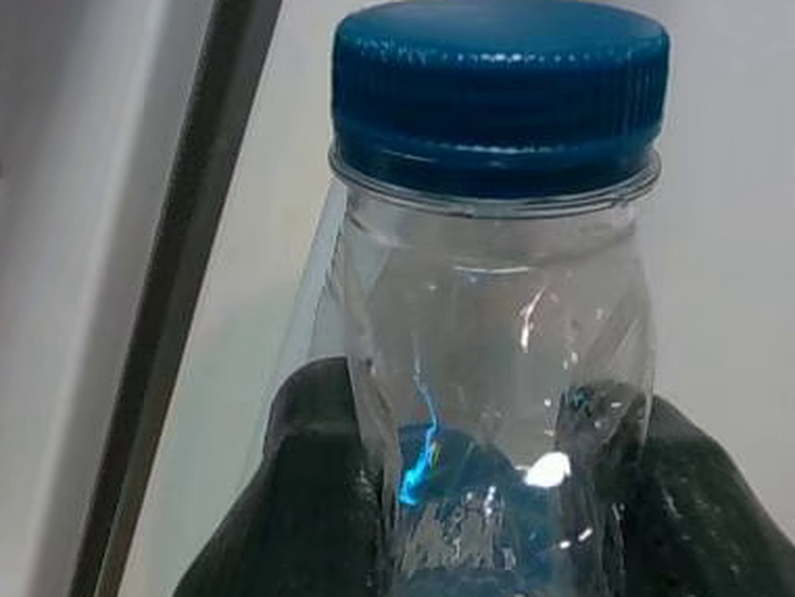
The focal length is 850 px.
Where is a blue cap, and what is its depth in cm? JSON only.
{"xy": [499, 69], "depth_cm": 6.3}
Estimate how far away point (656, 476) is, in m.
0.07
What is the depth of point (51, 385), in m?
0.27
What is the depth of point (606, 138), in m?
0.07
